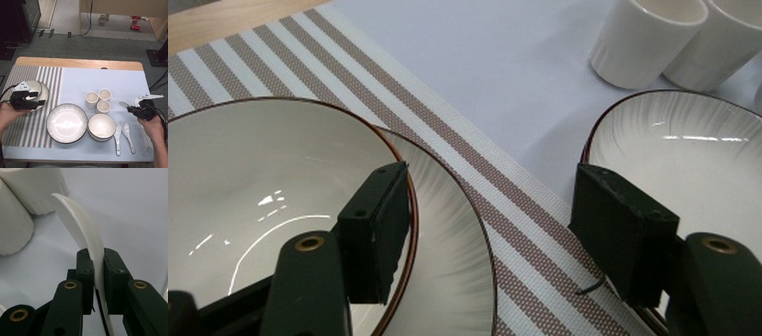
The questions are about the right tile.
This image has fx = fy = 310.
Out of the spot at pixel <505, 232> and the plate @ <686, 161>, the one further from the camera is the plate @ <686, 161>.
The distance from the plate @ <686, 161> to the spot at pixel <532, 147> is 108 millimeters.
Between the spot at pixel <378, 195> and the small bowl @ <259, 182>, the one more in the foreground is the spot at pixel <378, 195>.
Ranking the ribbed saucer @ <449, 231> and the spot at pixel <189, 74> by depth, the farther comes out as the spot at pixel <189, 74>.
